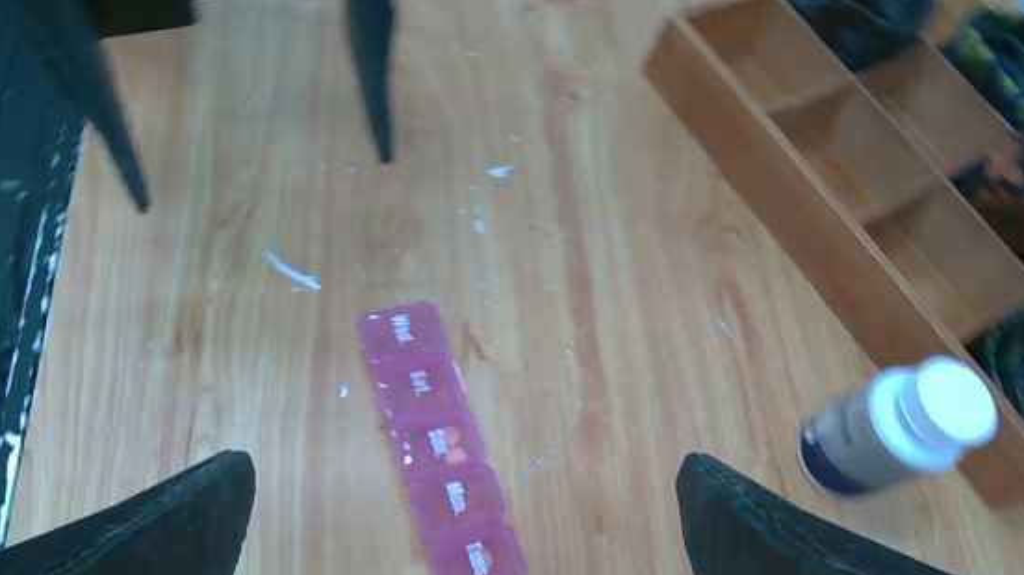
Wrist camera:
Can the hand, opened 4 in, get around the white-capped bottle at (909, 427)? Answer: Yes
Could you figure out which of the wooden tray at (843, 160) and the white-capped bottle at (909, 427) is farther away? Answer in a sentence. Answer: Of the wooden tray at (843, 160) and the white-capped bottle at (909, 427), the one farther from the camera is the wooden tray.
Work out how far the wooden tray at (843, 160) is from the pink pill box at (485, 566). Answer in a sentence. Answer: The direct distance between the wooden tray at (843, 160) and the pink pill box at (485, 566) works out to 14.6 in.
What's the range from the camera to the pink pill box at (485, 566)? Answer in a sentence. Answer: The camera sees the pink pill box at (485, 566) at a depth of 12.2 in.
